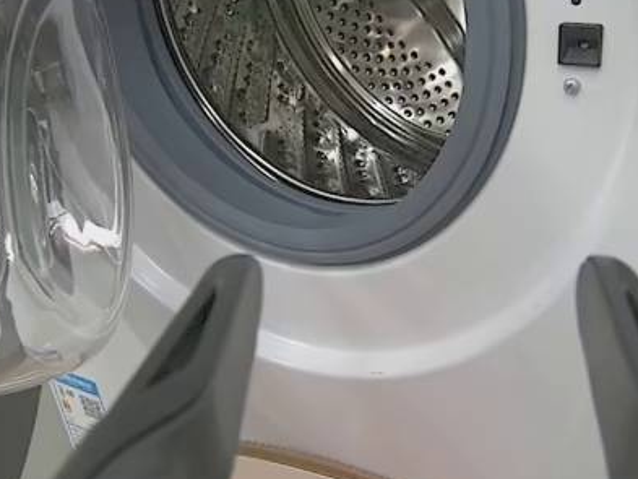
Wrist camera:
range to the spot at pixel x=372, y=257	545 mm
the spot at pixel x=603, y=25 distance to camera	391 mm
farther item, the spot at pixel x=439, y=320 vs the spot at pixel x=580, y=146	the spot at pixel x=439, y=320
distance from camera to the spot at pixel x=419, y=226	506 mm
the spot at pixel x=614, y=187 depth	415 mm
